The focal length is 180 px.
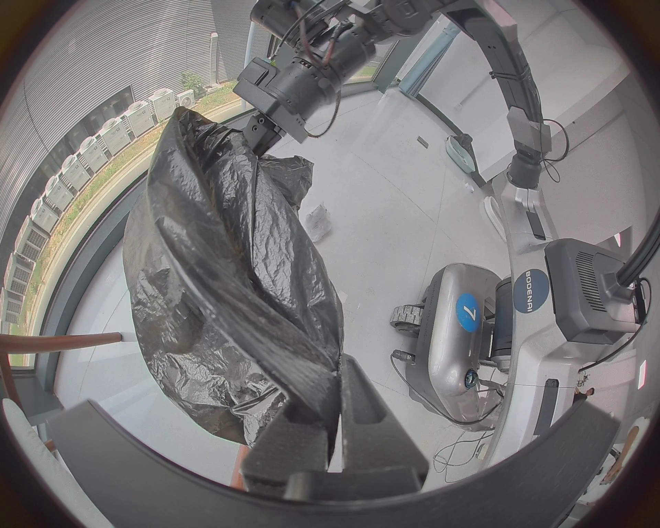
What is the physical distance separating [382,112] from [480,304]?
1425mm

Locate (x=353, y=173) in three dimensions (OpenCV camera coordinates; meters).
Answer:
(0.104, -0.387, 0.706)

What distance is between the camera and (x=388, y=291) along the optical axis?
1.942ft

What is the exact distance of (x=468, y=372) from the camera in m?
0.30

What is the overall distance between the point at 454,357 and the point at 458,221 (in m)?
0.95

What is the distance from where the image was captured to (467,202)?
3.678 ft

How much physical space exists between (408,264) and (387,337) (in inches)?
11.52

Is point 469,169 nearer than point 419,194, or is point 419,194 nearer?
point 419,194

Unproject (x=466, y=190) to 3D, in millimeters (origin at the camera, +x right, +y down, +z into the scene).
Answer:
(1149, -613, 1192)

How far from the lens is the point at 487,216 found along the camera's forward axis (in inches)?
49.11

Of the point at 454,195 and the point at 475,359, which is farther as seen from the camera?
the point at 454,195

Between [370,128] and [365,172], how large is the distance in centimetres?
44.3

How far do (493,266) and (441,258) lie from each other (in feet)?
2.36

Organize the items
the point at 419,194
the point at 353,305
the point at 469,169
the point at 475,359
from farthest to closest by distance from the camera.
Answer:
the point at 469,169
the point at 419,194
the point at 353,305
the point at 475,359

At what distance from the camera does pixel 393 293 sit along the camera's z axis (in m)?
0.60

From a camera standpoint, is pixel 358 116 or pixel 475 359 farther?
pixel 358 116

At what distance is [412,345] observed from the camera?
0.56m

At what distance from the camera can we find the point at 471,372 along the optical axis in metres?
0.30

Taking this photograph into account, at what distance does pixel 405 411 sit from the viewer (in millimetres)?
478

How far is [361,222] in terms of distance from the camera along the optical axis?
0.64m

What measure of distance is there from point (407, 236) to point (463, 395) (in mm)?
594

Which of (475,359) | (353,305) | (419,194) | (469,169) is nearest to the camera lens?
(475,359)

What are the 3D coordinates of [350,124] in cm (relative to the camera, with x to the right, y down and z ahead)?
(11.7, -77.5, 83.3)
